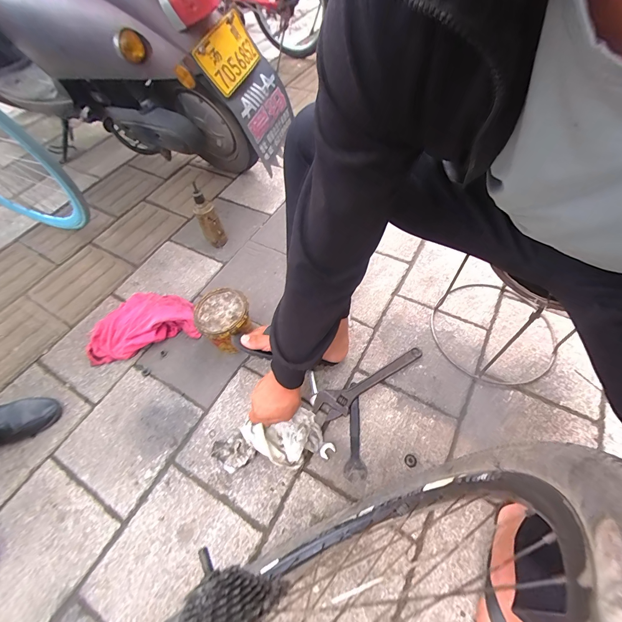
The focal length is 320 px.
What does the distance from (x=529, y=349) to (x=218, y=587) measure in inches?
31.20

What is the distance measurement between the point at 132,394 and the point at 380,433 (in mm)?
585

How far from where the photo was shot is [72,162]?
122.2 cm

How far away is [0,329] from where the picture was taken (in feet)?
2.791

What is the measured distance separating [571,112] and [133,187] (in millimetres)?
1345

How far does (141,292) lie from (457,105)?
0.918m

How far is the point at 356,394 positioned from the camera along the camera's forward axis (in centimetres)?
71.6

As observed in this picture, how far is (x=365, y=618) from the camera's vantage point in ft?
1.708

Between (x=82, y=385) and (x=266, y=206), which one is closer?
(x=82, y=385)

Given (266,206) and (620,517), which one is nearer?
(620,517)

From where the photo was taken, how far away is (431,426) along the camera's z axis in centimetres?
67.8

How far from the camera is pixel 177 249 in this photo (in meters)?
1.015

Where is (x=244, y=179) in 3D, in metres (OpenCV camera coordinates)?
(-0.253, -0.503, 1.205)

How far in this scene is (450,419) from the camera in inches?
26.82

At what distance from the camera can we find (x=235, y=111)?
0.860 metres

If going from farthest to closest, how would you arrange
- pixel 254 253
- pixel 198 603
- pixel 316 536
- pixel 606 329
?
1. pixel 254 253
2. pixel 316 536
3. pixel 606 329
4. pixel 198 603

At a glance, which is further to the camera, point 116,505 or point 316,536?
point 116,505

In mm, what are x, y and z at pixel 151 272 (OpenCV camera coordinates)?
(-491, -119, 975)

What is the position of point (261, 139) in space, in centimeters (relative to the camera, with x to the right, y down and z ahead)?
(-14.9, -51.6, 94.8)

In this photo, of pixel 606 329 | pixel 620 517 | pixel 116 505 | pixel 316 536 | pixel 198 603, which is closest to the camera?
pixel 620 517

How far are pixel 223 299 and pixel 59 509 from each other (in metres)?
0.527

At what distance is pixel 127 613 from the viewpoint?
1.770 feet

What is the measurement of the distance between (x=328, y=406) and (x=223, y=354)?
11.65 inches
